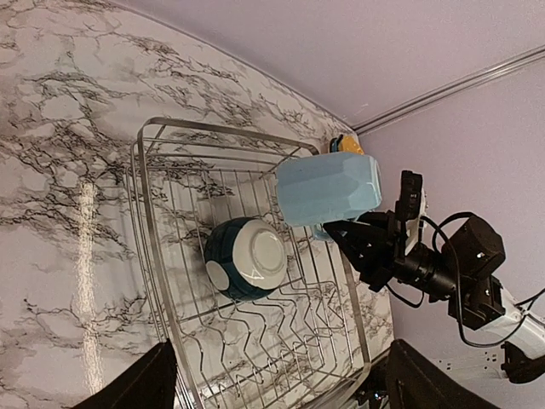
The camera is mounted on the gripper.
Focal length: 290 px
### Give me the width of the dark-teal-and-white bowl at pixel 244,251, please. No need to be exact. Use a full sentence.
From the image, the width of the dark-teal-and-white bowl at pixel 244,251 is estimated at 10 cm.

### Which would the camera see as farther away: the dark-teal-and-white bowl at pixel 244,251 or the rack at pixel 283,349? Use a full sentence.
Of the dark-teal-and-white bowl at pixel 244,251 and the rack at pixel 283,349, the more remote from the camera is the rack.

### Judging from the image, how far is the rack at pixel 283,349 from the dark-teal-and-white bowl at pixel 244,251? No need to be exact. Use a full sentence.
The 3D distance between the rack at pixel 283,349 and the dark-teal-and-white bowl at pixel 244,251 comes to 22 cm.

